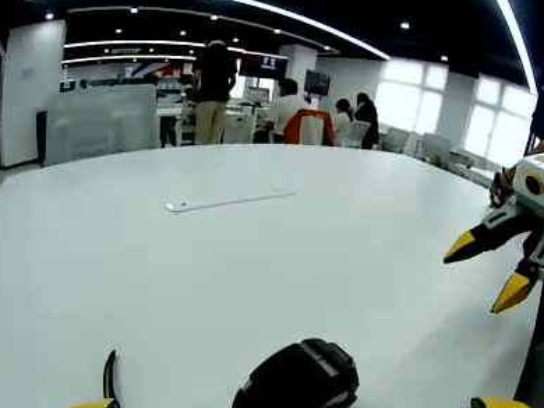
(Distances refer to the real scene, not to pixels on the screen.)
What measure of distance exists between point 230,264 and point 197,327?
12.6 centimetres

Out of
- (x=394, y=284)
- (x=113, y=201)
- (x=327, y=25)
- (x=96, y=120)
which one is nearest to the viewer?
(x=394, y=284)

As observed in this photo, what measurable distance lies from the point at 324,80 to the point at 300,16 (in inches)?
52.90

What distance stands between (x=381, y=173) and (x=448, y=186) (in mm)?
379

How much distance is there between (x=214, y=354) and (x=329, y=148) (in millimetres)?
1329

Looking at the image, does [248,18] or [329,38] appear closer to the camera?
[248,18]

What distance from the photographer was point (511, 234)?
0.26 meters

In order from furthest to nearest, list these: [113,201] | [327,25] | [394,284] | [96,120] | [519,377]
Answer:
[327,25], [96,120], [113,201], [394,284], [519,377]

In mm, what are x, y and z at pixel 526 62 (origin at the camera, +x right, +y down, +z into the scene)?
(3528, -2368, 2784)

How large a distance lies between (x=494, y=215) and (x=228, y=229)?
39.7 centimetres

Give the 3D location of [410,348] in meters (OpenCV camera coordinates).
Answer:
(0.151, 0.155, 0.270)

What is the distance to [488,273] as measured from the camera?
0.46 meters

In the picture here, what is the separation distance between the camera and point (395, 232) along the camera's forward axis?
0.57 m

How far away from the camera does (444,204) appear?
0.86m

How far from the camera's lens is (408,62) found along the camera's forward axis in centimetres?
568.4

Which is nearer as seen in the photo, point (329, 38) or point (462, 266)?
point (462, 266)

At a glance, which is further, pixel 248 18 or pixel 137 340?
pixel 248 18

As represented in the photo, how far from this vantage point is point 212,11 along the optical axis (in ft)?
15.58

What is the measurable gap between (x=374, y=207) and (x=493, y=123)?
5.56 m

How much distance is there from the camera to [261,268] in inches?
15.52

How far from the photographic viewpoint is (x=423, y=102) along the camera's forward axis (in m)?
5.53

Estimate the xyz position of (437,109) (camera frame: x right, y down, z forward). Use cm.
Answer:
(331.9, -212.4, 530.2)

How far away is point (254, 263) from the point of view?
40.4 cm
